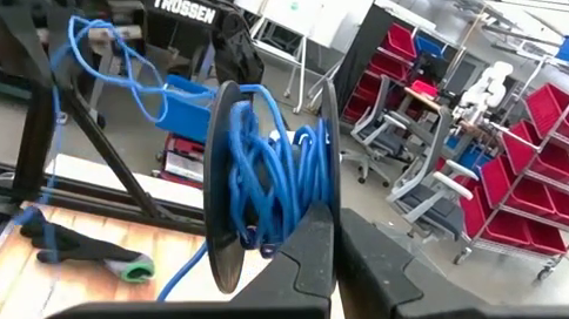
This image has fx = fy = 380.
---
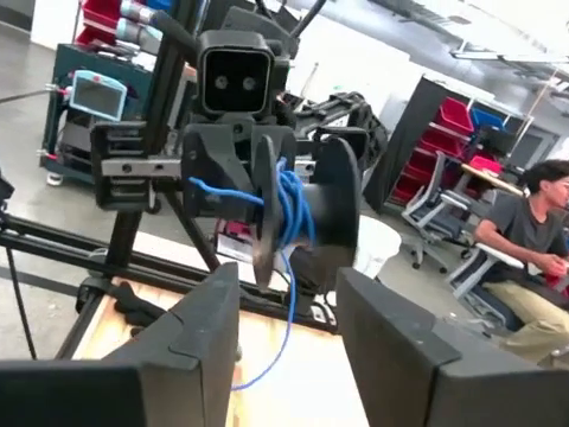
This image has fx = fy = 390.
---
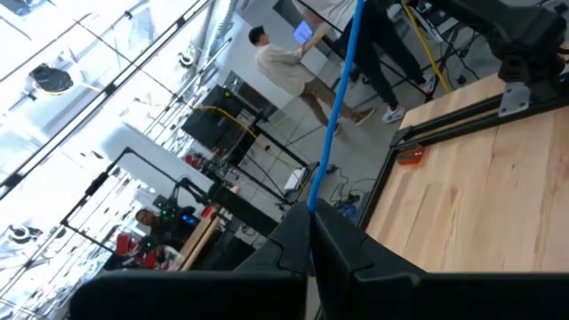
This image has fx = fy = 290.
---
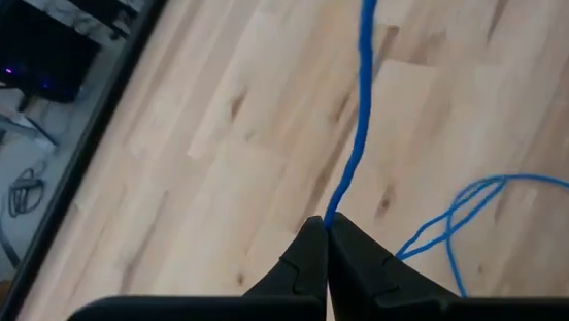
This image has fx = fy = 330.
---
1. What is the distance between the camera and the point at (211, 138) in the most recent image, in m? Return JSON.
{"result_m": 0.36}
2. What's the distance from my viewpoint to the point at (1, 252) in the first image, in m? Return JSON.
{"result_m": 0.58}
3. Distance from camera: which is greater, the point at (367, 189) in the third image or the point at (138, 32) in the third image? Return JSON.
{"result": "point at (138, 32) in the third image"}
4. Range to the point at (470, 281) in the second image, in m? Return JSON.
{"result_m": 2.27}
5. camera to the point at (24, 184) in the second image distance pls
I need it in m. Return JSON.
{"result_m": 2.22}
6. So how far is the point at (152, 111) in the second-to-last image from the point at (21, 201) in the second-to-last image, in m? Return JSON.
{"result_m": 1.75}
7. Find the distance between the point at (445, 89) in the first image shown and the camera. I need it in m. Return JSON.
{"result_m": 4.34}
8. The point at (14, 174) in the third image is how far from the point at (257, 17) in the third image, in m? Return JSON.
{"result_m": 3.84}
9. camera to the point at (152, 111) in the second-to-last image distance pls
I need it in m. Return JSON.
{"result_m": 3.83}
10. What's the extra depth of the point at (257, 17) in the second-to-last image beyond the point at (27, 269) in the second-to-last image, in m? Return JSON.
{"result_m": 1.41}
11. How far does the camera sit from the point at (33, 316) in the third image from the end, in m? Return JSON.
{"result_m": 1.44}
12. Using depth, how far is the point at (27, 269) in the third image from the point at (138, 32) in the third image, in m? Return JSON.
{"result_m": 3.04}
